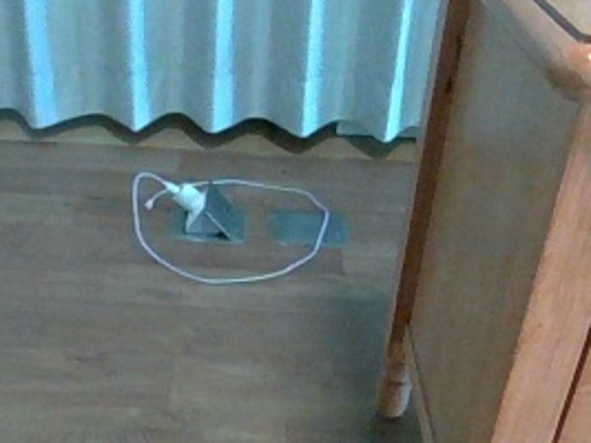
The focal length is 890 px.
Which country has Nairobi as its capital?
Kenya
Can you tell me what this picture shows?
A white cable is plugged into a pop-up floor outlet on a wood-look floor, with a pale blue curtain behind it and a piece of wooden furniture on the right.
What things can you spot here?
Curtain, floor, cable, plug, floor outlet covers, wooden furniture
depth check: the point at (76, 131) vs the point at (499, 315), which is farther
the point at (76, 131)
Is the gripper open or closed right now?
No gripper is visible.
